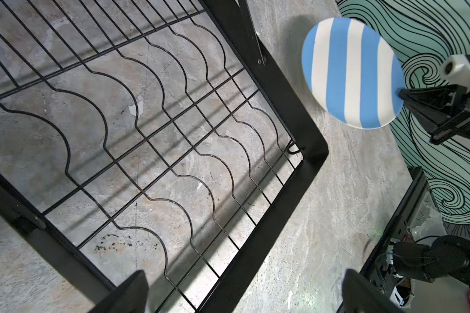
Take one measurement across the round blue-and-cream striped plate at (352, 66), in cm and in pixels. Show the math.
Actual span ≈ 20.6 cm
Edges: (310, 30), (396, 116)
Span in pixels = sqrt((396 - 310)^2 + (116 - 30)^2) = 122 px
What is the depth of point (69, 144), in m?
0.191
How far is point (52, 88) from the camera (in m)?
0.189
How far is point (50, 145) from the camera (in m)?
0.185
